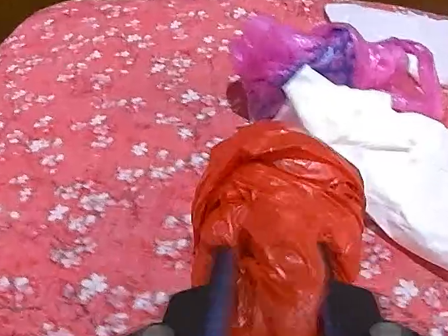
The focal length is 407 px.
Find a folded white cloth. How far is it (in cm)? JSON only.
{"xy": [446, 43], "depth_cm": 33.7}
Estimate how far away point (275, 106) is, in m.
0.215
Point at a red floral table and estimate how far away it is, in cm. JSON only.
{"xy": [11, 188], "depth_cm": 18.5}
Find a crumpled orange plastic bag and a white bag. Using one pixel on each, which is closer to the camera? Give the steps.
Crumpled orange plastic bag: at (279, 214), depth ≈ 11.6 cm
White bag: at (401, 162), depth ≈ 19.1 cm
Compare the depths: 11.6 < 19.1
Closer to the camera: crumpled orange plastic bag
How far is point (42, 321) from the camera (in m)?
0.134
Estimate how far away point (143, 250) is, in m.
0.167
